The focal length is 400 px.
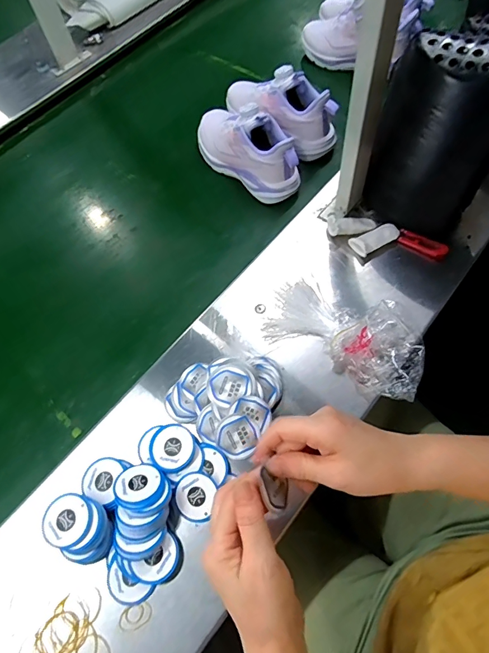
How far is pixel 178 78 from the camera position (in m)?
0.804

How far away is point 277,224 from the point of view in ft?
2.048

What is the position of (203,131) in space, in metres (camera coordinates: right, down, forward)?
(-0.069, -0.326, 0.673)

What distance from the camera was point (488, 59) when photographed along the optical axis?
40.5 cm

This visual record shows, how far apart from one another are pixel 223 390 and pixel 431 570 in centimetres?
28.3

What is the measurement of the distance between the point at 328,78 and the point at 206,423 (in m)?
0.735

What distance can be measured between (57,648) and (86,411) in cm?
23.7

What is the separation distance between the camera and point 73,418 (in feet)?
1.664

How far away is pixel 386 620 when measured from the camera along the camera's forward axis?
1.335ft

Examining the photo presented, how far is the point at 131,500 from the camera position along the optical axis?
0.395 meters

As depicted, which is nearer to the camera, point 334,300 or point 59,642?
point 59,642

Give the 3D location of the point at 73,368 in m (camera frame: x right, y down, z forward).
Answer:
(-0.229, 0.056, 0.536)

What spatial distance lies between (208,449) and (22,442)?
0.784ft

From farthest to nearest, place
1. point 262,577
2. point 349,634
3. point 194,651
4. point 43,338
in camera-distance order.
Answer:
1. point 43,338
2. point 349,634
3. point 194,651
4. point 262,577

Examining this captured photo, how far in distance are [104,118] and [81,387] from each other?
0.530 m

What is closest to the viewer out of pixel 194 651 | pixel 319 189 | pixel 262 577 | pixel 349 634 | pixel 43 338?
pixel 262 577

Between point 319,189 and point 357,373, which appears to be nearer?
point 357,373

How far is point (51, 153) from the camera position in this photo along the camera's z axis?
72.2 cm

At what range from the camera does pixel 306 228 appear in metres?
0.582

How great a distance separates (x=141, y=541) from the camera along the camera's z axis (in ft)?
1.273

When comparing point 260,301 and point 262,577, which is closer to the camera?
point 262,577

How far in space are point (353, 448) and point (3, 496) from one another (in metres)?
0.411

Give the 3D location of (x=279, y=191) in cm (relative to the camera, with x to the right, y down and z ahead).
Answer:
(5.4, -20.7, 61.4)
